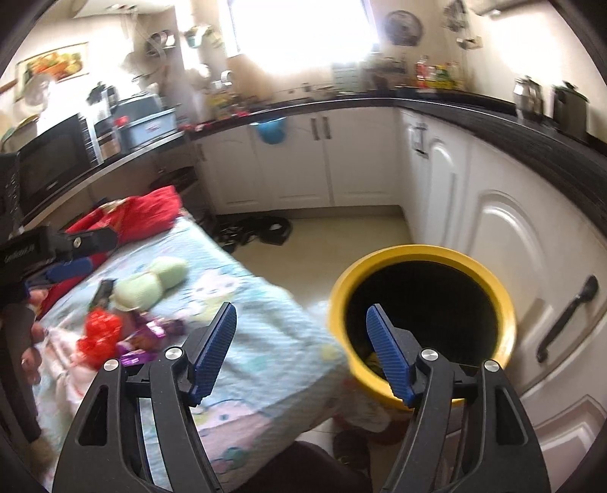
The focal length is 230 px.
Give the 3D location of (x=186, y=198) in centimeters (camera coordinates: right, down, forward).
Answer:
(-75.7, -33.5, 137.5)

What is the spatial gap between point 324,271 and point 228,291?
0.87 m

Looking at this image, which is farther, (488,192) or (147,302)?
(488,192)

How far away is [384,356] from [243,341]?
17.6cm

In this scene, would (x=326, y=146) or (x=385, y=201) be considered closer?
(x=326, y=146)

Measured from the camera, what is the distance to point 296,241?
1.37 metres

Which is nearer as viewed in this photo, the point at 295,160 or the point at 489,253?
the point at 489,253

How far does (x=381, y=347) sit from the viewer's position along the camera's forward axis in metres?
0.09

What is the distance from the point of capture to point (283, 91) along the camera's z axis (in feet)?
4.88

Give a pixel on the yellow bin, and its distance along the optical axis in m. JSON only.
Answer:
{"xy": [417, 254], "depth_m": 0.361}

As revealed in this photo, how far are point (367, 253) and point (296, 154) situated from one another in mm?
674

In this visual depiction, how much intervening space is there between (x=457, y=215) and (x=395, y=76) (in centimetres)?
131.3

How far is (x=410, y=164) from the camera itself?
0.94 meters

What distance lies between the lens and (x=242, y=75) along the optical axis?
4.559 feet

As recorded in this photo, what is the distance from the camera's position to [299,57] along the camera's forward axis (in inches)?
51.24

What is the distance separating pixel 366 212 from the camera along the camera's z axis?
1405 millimetres

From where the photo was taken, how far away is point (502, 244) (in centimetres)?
26.6

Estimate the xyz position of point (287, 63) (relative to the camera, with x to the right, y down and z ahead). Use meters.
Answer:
(-0.105, -1.401, 1.342)
